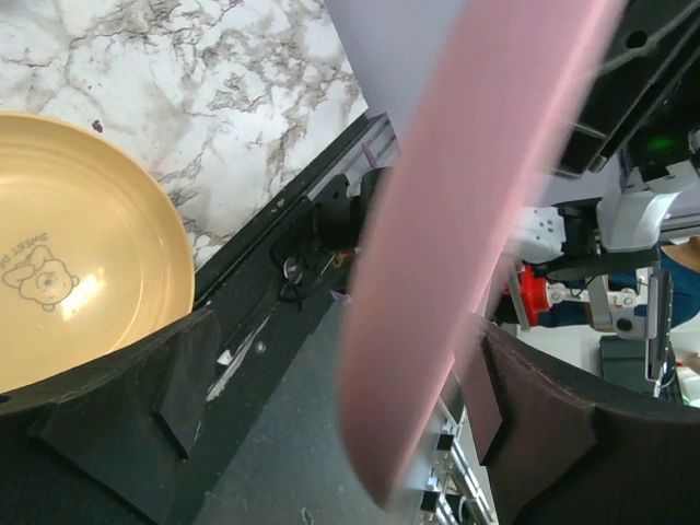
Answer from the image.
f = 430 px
The distance between the lens and the spot at (213, 418) is 15.0 inches.
The camera is separated from the spot at (445, 497) by 29.2 inches.
The depth at the spot at (83, 327) is 11.7 inches.
